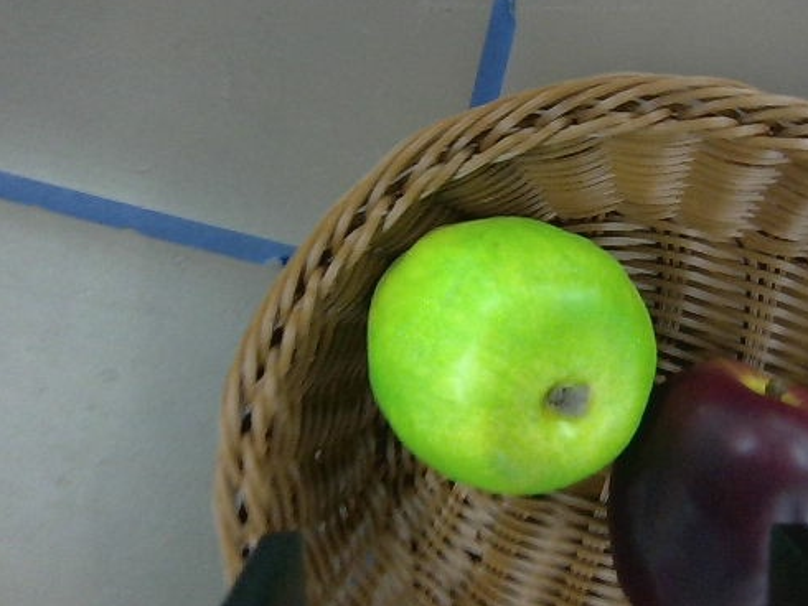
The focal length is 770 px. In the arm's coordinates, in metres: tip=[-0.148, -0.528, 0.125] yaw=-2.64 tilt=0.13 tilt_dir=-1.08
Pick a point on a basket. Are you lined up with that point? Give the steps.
Basket: at (807, 241)
Where the gripper would land: (519, 485)
Offset right in the image ≈ 0.099 m
Offset up in the image ≈ 0.066 m
Image right, in the arm's axes = (cos(yaw), sin(yaw)) = (cos(-2.64), sin(-2.64)) = (-0.877, -0.481)
Image up, in the arm's axes = (-sin(yaw), cos(yaw)) = (0.481, -0.877)
Move = offset right × image right + offset up × image up = 0.099 × (-0.877, -0.481) + 0.066 × (0.481, -0.877) = (-0.055, -0.106) m
New position = tip + move = (-0.148, -0.528) + (-0.055, -0.106) = (-0.203, -0.634) m
Distance to move = √((-0.055)² + (-0.106)²) = 0.119 m
Lined up (within 0.02 m)? 0.119 ≥ 0.02, so no
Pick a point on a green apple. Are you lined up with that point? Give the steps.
Green apple: at (513, 336)
Where the gripper would land: (519, 485)
Offset right in the image ≈ -0.002 m
Offset up in the image ≈ 0.041 m
Image right, in the arm's axes = (cos(yaw), sin(yaw)) = (cos(-2.64), sin(-2.64)) = (-0.877, -0.481)
Image up, in the arm's axes = (-sin(yaw), cos(yaw)) = (0.481, -0.877)
Move = offset right × image right + offset up × image up = -0.002 × (-0.877, -0.481) + 0.041 × (0.481, -0.877) = (0.021, -0.035) m
New position = tip + move = (-0.148, -0.528) + (0.021, -0.035) = (-0.127, -0.563) m
Distance to move = √(0.021² + (-0.035)²) = 0.041 m
Lined up (within 0.02 m)? 0.041 ≥ 0.02, so no
